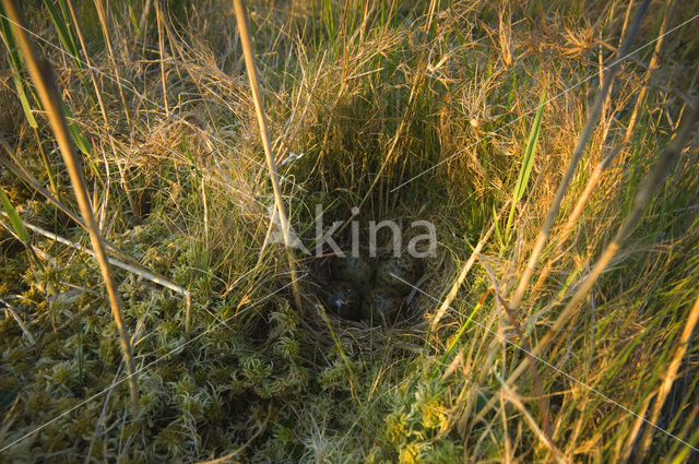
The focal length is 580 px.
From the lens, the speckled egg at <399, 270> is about five hundred forty-eight millimetres away.
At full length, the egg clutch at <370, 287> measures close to ninety-five millimetres.
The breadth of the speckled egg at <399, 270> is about thirty-six millimetres.
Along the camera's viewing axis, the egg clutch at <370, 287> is five hundred sixty-four millimetres out.
